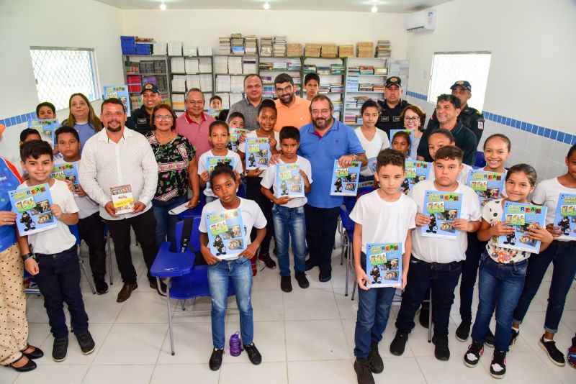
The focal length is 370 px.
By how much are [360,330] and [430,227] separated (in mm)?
822

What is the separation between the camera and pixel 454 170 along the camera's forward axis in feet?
7.68

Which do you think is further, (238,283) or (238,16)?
(238,16)

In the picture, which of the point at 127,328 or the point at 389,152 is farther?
the point at 127,328

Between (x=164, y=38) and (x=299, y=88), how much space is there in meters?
3.30

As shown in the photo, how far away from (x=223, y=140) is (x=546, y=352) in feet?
9.91

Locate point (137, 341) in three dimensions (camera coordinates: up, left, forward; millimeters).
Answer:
(-1152, 1158, 2854)

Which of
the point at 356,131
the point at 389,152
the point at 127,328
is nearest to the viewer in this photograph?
the point at 389,152

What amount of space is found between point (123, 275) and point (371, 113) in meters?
2.77

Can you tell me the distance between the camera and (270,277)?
12.2ft

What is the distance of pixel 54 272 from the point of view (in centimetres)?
257

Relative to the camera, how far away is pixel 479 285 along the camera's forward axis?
254 centimetres

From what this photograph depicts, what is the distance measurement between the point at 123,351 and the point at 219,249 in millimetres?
1171

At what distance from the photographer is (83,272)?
353 cm

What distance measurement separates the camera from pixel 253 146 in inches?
131

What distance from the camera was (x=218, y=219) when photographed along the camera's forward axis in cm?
236

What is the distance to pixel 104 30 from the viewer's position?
7.36 metres

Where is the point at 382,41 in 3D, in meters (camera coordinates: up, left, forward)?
(3.47, -2.18, 8.55)

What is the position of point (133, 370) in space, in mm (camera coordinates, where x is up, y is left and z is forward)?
(-1243, 1073, 2584)

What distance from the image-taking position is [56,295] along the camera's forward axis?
2623mm

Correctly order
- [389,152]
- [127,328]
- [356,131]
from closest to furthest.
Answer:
1. [389,152]
2. [127,328]
3. [356,131]

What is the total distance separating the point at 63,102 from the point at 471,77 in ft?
22.3

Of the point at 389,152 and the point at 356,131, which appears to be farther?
the point at 356,131
